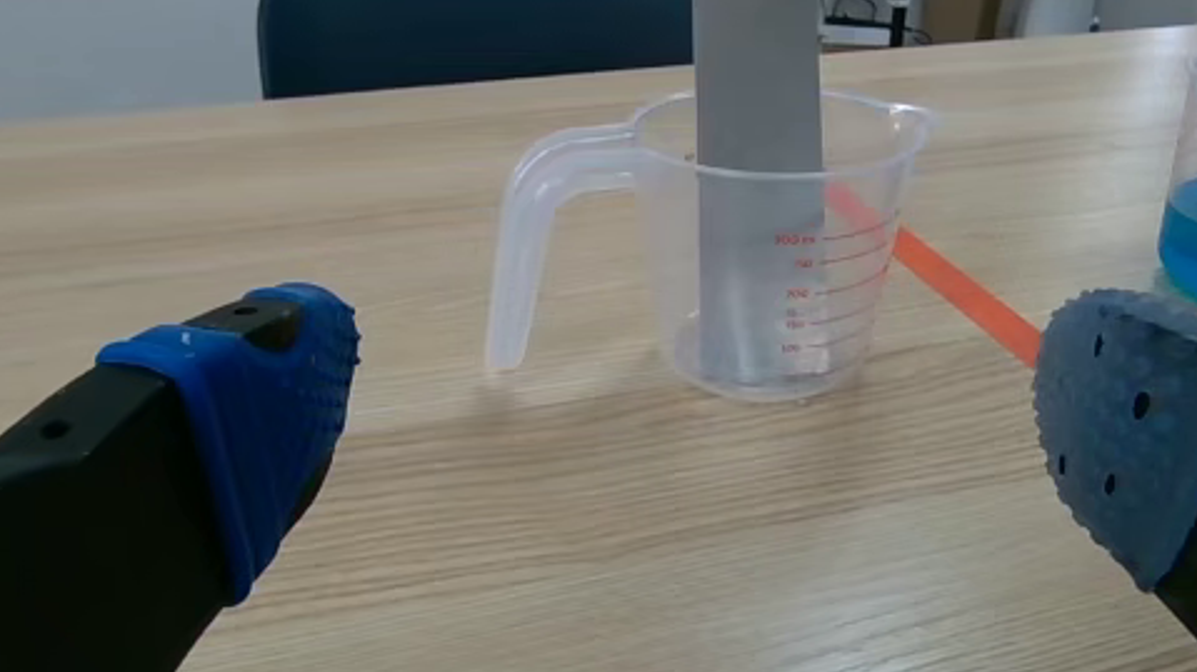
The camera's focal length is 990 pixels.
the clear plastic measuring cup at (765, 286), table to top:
0.09m
